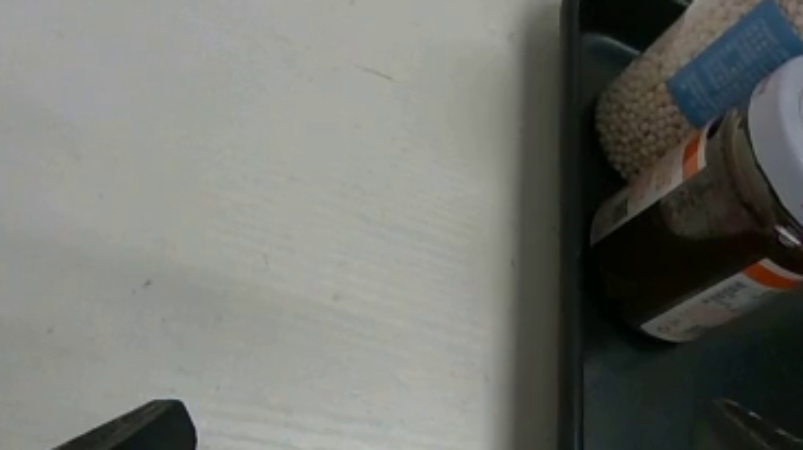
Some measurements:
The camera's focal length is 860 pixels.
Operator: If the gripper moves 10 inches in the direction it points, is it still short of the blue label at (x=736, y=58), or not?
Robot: No
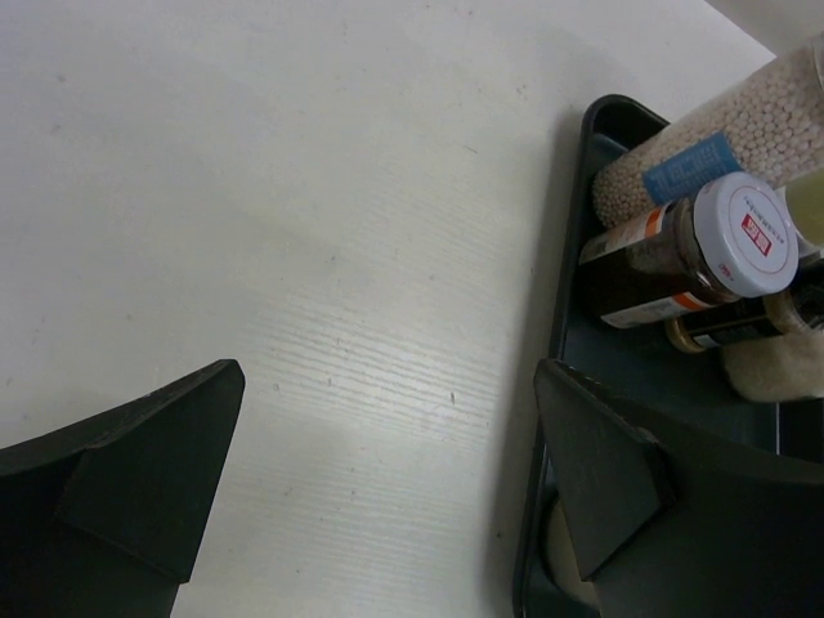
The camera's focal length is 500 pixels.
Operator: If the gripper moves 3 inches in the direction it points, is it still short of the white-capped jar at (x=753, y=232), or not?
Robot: Yes
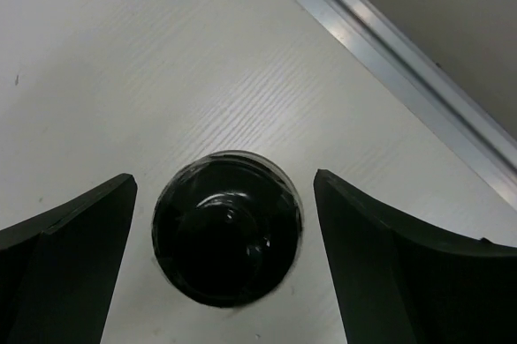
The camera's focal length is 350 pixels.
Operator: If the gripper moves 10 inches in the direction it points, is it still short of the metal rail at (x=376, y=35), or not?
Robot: No
